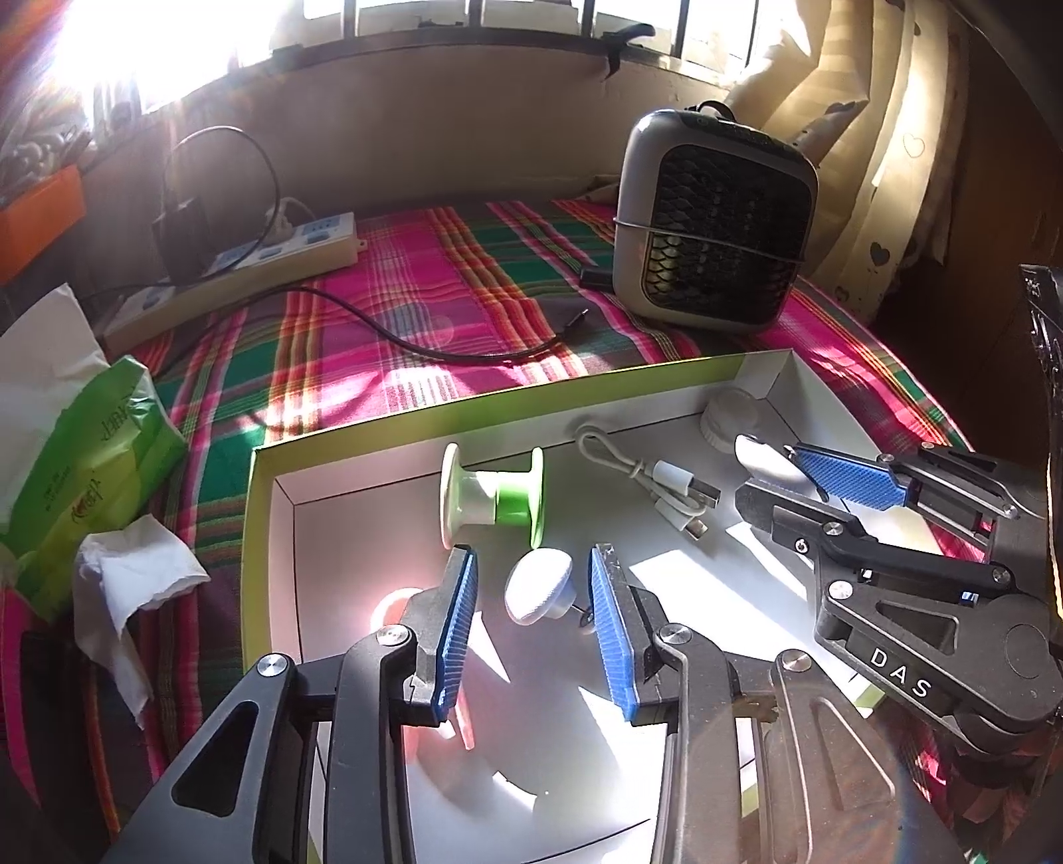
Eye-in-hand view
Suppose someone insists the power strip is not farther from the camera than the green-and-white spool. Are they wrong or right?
wrong
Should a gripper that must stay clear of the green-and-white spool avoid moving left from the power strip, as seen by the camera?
no
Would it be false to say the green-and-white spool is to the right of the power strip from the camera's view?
no
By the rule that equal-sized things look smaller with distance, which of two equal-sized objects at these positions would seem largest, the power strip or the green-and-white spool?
the green-and-white spool
